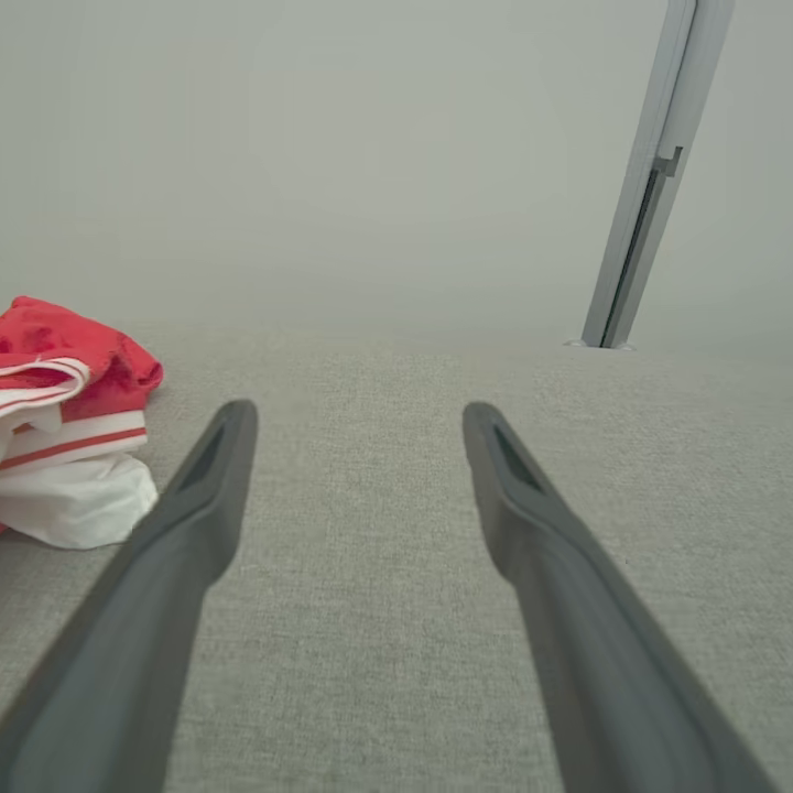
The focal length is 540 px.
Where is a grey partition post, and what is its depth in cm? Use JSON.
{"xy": [699, 34], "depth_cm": 57.0}
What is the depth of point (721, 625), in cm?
21.2
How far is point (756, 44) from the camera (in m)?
0.57
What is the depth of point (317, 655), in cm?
19.7
